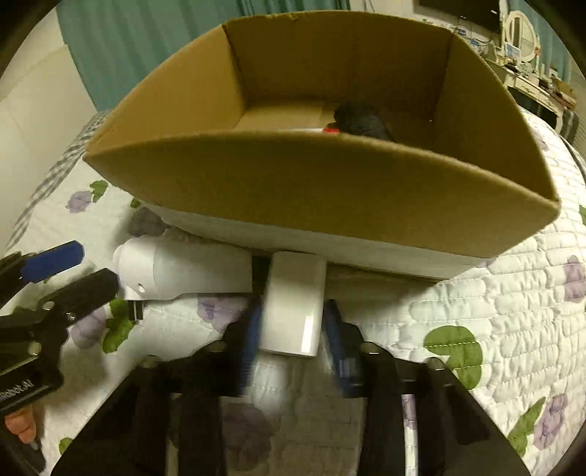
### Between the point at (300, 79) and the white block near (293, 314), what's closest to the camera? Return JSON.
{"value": "white block near (293, 314)"}

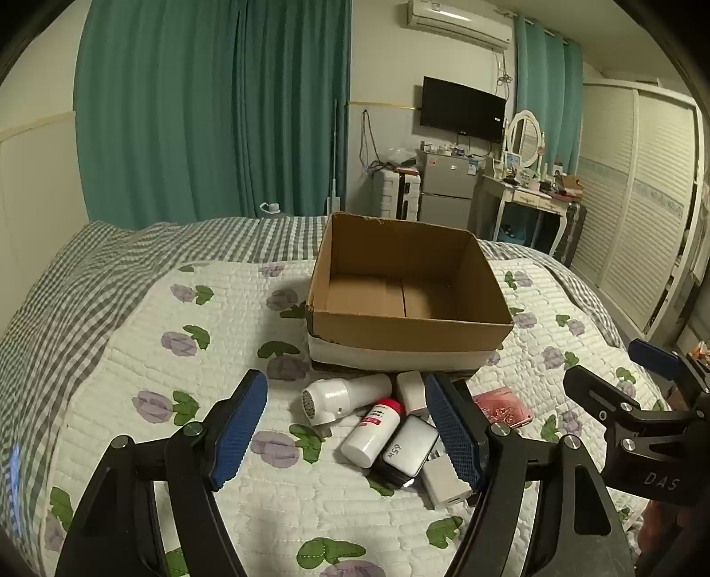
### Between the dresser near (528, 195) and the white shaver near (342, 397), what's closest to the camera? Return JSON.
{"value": "white shaver"}

